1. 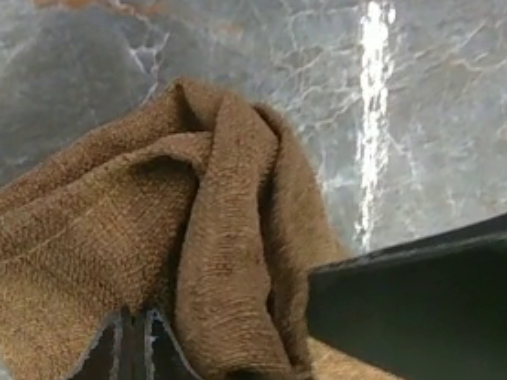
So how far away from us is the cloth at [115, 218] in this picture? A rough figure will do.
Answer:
~136 mm
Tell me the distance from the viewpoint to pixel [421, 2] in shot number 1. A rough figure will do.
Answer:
~194 mm
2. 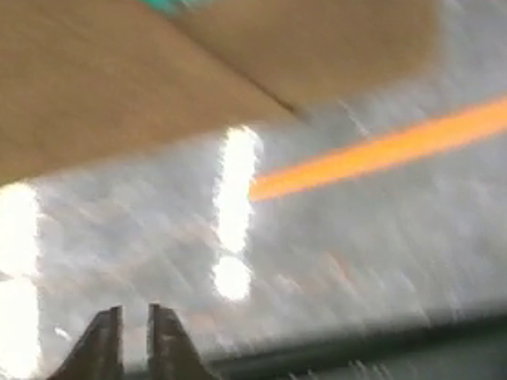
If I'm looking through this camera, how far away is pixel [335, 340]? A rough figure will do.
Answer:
~375 mm
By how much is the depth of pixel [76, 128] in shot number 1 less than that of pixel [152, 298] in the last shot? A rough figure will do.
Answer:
139 mm
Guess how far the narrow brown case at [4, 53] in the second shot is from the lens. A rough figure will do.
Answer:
~220 mm
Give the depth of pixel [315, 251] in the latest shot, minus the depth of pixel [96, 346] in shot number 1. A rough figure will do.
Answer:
232 mm
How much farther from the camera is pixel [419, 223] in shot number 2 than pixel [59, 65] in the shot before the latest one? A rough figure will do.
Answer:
224 mm
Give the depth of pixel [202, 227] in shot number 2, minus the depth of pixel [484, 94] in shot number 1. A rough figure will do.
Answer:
100 mm
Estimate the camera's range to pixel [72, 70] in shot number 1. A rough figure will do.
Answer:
~162 mm
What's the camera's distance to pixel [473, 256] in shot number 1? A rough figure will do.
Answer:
~121 mm
